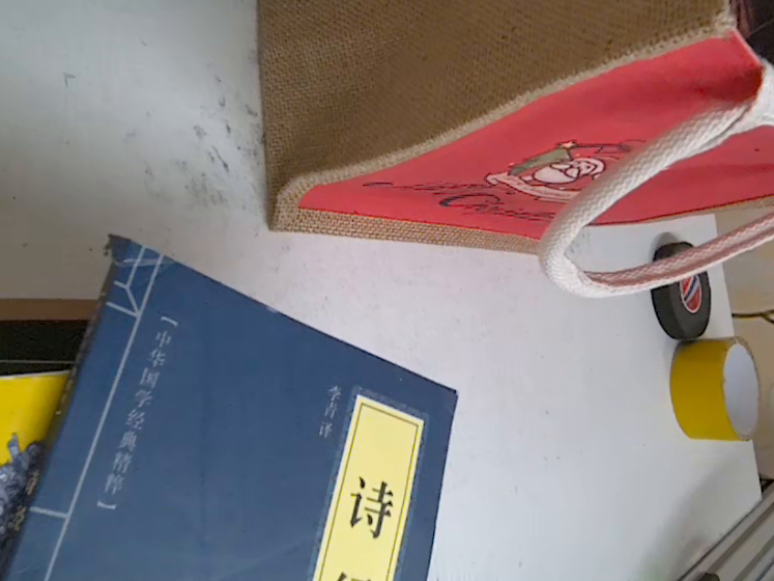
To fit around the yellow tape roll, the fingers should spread eighty-six millimetres.
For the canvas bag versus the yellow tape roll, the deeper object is the yellow tape roll.
